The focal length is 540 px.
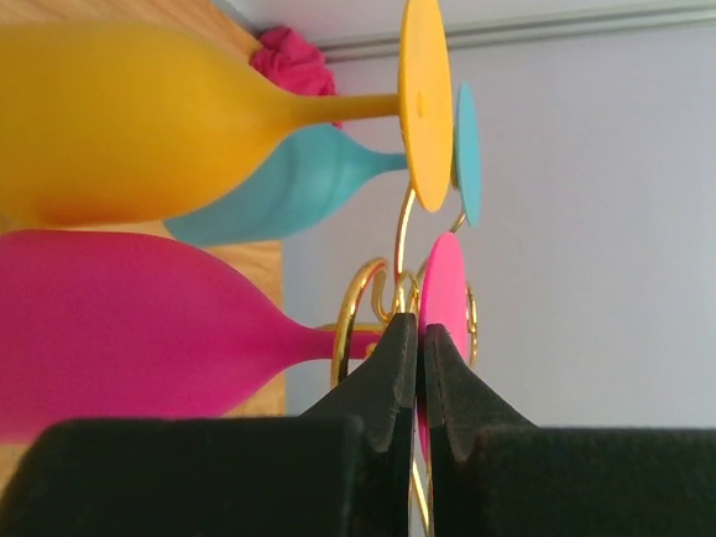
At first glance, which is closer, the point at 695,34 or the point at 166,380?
the point at 166,380

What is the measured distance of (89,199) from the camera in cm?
20.8

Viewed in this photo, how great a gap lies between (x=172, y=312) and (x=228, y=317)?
0.68 inches

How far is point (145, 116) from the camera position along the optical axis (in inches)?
7.62

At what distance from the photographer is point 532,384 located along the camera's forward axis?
2.600 feet

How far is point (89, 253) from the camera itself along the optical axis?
0.644ft

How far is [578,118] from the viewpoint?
0.768m

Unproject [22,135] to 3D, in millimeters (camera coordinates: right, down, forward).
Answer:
(-117, -47, 201)

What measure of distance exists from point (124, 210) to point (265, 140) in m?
0.060

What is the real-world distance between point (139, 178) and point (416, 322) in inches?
4.79

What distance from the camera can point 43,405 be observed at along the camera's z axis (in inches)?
7.04

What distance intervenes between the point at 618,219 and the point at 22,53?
745 mm

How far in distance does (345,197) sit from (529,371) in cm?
59.7

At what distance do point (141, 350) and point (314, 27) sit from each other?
753 mm

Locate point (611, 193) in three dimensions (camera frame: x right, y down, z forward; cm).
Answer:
(37.8, -11.2, 75.4)

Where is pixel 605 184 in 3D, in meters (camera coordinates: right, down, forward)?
(0.369, -0.125, 0.757)

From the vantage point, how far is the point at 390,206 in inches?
33.98

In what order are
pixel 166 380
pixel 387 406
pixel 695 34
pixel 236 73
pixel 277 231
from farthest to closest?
pixel 695 34, pixel 277 231, pixel 236 73, pixel 166 380, pixel 387 406

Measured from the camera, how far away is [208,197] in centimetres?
21.3

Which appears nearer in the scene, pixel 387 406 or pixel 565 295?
pixel 387 406

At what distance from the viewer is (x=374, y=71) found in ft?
2.853

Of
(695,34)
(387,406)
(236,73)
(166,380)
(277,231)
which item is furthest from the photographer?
(695,34)

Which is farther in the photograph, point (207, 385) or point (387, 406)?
point (207, 385)
